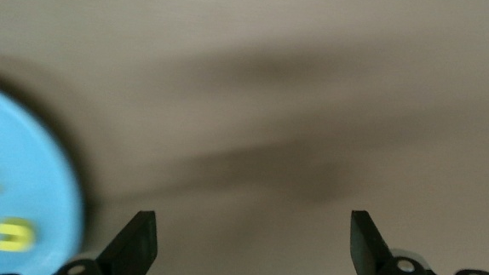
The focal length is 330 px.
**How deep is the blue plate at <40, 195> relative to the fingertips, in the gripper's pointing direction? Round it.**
The blue plate at <40, 195>: 3 in.

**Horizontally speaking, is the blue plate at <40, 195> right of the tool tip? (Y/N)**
N

